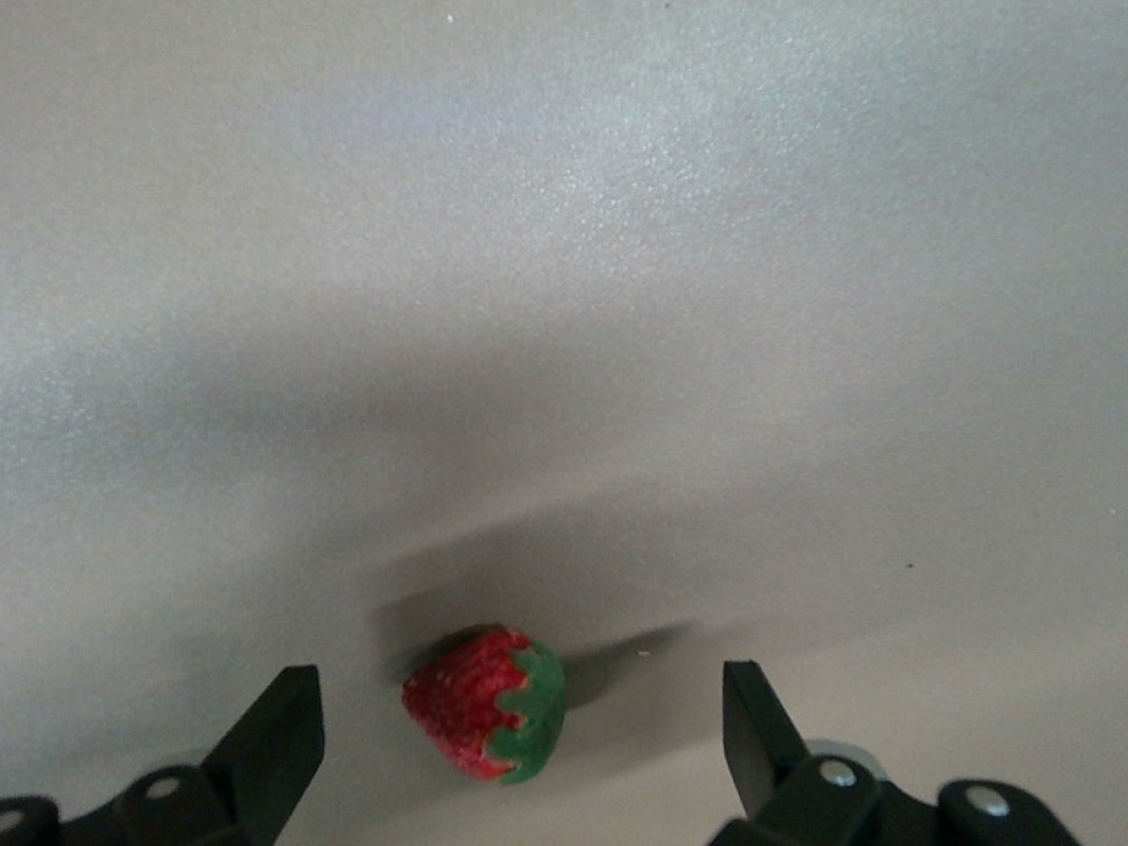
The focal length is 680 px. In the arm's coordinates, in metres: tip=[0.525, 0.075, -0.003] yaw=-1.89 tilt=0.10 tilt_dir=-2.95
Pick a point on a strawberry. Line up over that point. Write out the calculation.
Strawberry: pixel (487, 700)
Where the gripper would land: (523, 674)
Gap right in the picture ≈ -0.008 m
Gap up in the picture ≈ 0.005 m (measured in the arm's xy plane; from this camera angle, the point appears below the landing spot)
Picture right, in the arm's axes = (cos(yaw), sin(yaw)) = (cos(-1.89), sin(-1.89)) = (-0.314, -0.949)
Picture up, in the arm's axes = (-sin(yaw), cos(yaw)) = (0.949, -0.314)
Move = gap right × picture right + gap up × picture up = -0.008 × (-0.314, -0.949) + 0.005 × (0.949, -0.314) = (0.007, 0.006) m
Target = tip + move = (0.525, 0.075) + (0.007, 0.006) = (0.532, 0.081) m
Distance to move = √(0.007² + 0.006²) = 0.009 m
Lined up already (within 0.02 m)? 0.009 < 0.02, so yes
